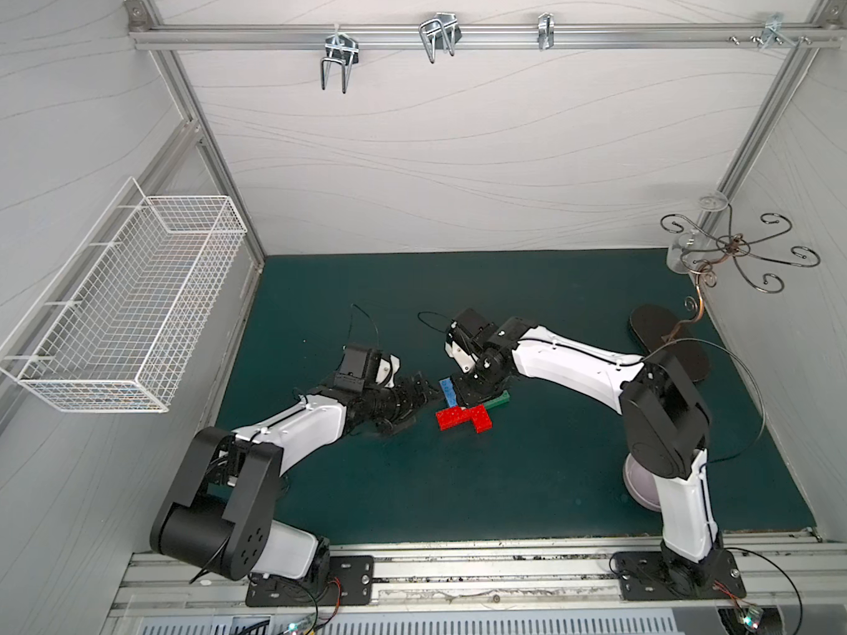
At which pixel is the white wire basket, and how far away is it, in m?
(122, 320), 0.703 m
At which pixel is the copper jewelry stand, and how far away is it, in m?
(677, 345), 1.040 m
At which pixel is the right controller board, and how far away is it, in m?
(759, 630), 0.736 m
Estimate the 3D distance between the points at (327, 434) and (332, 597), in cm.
31.6
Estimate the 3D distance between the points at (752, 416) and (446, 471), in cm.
65.4
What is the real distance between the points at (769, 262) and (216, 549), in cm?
89.5
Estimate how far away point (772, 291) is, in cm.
72.5
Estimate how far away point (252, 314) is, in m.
1.107
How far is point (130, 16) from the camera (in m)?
0.777
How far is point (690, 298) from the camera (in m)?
0.948
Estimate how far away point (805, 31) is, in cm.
82.4
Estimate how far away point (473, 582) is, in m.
0.763
